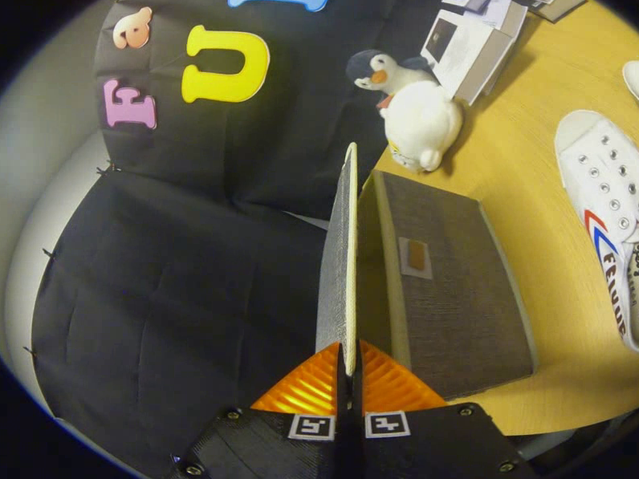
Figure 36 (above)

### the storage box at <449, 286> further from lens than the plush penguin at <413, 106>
no

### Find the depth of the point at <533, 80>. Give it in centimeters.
19.6

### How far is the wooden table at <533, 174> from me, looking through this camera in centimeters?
22.7

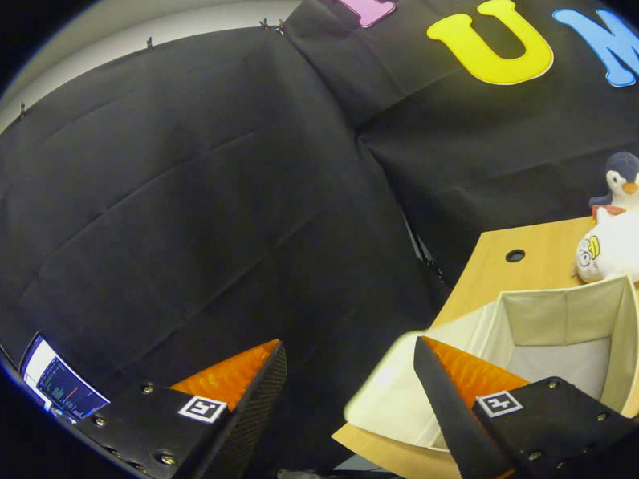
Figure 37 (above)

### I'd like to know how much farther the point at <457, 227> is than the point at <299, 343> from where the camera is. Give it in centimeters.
13.9

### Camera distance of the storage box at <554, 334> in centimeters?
25.9

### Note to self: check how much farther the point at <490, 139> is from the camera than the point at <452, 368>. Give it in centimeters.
50.9

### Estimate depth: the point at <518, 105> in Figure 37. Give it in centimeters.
46.9

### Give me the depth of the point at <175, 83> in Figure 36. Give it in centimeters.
65.2

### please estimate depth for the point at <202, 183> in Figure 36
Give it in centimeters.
109.9

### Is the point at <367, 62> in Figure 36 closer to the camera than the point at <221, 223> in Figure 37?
yes

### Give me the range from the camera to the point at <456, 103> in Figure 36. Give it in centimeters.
32.3

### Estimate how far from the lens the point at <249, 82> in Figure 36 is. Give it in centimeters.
65.9

